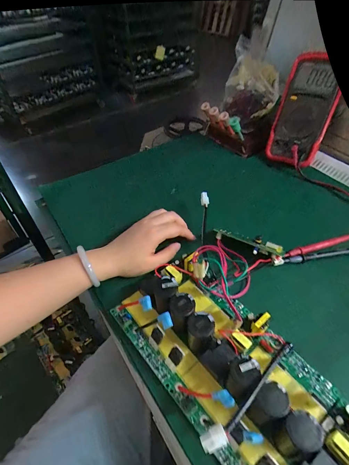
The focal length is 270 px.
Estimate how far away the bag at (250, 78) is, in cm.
56.1
